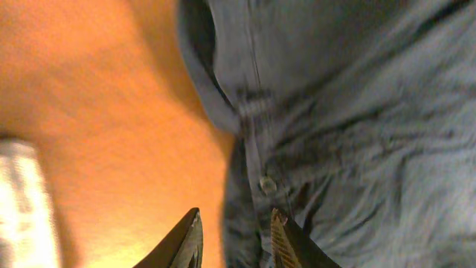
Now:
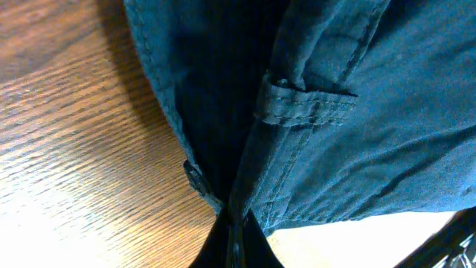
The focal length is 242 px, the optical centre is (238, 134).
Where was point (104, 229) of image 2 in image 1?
out of view
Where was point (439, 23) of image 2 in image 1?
[327, 230]
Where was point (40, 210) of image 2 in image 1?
out of view
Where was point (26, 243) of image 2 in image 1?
out of view
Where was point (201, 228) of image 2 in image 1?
out of view
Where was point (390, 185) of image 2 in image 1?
out of view
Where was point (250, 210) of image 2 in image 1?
on the gripper
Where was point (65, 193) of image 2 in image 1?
out of view
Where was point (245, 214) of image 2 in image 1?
on the gripper
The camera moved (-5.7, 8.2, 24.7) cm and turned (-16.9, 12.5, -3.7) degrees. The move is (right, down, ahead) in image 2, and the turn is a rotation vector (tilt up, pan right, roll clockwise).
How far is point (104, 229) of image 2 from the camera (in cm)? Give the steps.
In image 1: out of view, so can't triangulate
Depth ~ 8.9 cm
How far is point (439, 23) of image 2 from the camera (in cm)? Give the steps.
In image 1: (327, 230)
Lens distortion: small
With the camera's turn undone = (327, 230) rotated by (16.9, -12.5, 3.7) degrees = (263, 154)
Parallax in x = 263 - 439 = -176 px
Pixels from centre = 263 - 238 = 25 px
Depth = (focal length * move right - pixels from centre * move ahead) / parallax = (242 * (-5.7) - 25 * 24.7) / (-176) = (-1379.4 - 617.5) / (-176) = -1996.9 / (-176) = 11.3 cm
